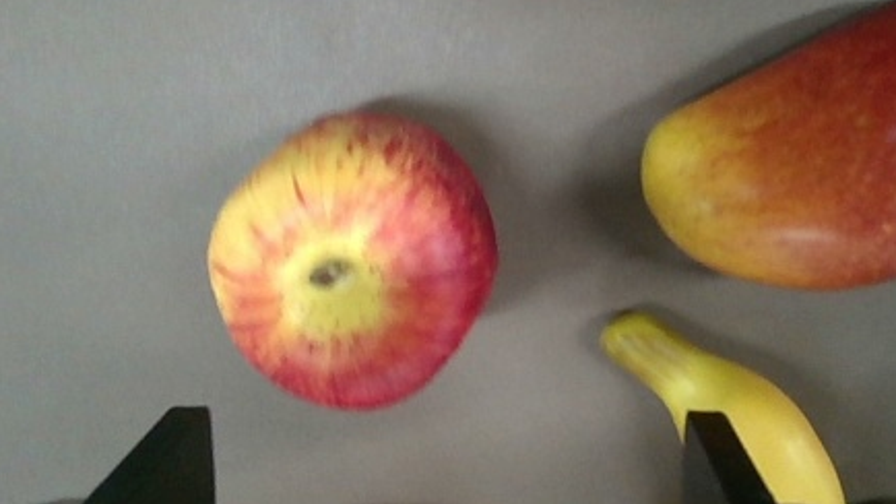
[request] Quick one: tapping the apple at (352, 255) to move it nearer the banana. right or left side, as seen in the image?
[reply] left
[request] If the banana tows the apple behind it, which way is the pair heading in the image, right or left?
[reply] right
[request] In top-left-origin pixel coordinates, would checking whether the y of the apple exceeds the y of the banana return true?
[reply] no
